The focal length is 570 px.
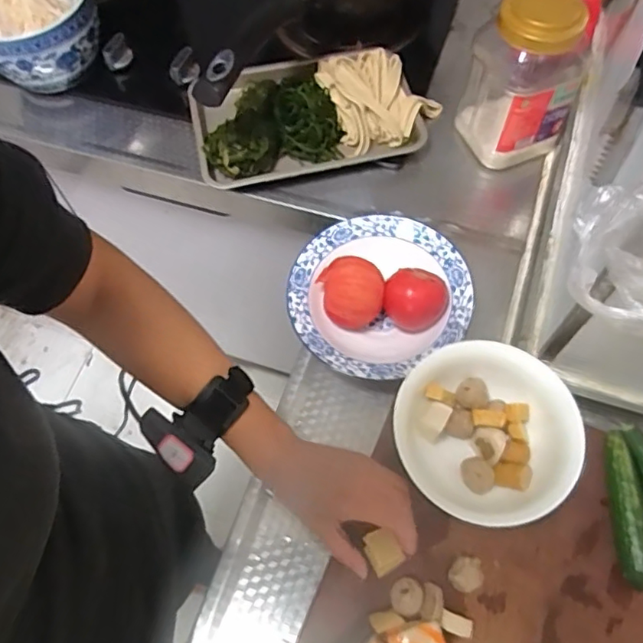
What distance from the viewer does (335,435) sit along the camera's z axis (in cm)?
54.5

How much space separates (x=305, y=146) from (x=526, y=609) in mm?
518

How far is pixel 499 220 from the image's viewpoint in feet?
2.136

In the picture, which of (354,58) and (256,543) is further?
(256,543)

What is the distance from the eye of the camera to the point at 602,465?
500 millimetres

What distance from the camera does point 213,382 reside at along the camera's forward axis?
44.5 cm

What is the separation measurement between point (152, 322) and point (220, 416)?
9.0cm

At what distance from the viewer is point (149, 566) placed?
1.347 ft

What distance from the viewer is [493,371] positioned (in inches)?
19.45

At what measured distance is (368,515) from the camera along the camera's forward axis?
0.412 metres

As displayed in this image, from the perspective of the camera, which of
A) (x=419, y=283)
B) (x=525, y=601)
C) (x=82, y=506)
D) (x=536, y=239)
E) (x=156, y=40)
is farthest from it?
(x=156, y=40)

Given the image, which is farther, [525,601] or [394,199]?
[394,199]

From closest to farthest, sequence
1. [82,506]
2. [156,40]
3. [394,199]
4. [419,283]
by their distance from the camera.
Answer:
[82,506]
[419,283]
[394,199]
[156,40]

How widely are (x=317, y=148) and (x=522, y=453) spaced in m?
0.406

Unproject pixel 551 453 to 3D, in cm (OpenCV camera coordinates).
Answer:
(19.0, 10.9, 46.7)

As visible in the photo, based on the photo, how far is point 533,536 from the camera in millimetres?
481

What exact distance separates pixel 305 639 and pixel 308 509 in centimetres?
10.4

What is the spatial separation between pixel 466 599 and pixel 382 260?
323mm

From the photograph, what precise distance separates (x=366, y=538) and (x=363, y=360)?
160 mm

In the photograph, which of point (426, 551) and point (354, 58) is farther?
point (354, 58)

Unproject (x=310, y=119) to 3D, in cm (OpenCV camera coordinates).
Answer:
(-1.3, -23.6, 65.9)

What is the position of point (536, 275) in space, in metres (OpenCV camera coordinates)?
(0.220, -0.047, 0.578)

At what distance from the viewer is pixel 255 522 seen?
2.564 feet
